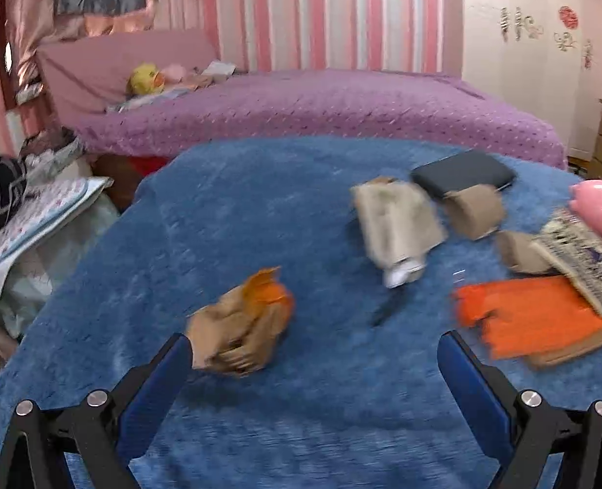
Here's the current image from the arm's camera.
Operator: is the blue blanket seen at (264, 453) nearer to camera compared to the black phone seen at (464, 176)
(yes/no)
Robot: yes
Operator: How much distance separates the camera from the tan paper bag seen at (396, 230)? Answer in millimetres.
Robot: I'd say 209 millimetres.
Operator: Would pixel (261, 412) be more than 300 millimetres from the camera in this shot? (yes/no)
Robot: no
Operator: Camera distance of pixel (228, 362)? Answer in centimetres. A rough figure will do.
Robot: It's 14 centimetres away.
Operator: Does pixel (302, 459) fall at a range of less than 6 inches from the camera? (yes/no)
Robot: yes
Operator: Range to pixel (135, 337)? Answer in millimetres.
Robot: I'd say 174 millimetres.
